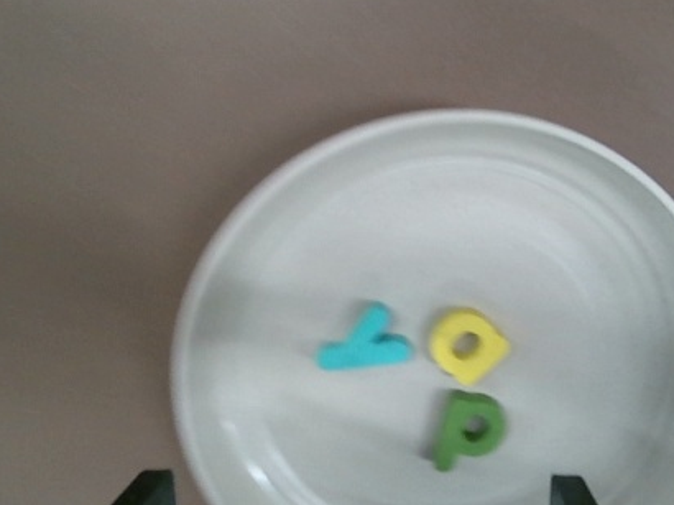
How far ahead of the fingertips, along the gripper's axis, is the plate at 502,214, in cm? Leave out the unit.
7.4
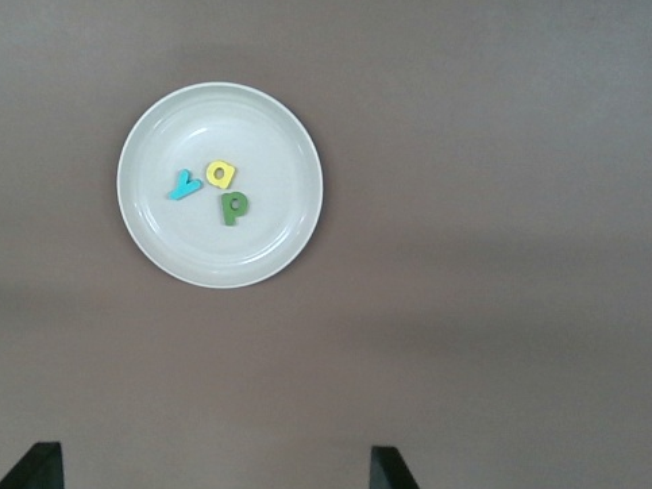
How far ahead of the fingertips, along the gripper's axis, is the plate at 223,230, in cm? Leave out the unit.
37.8
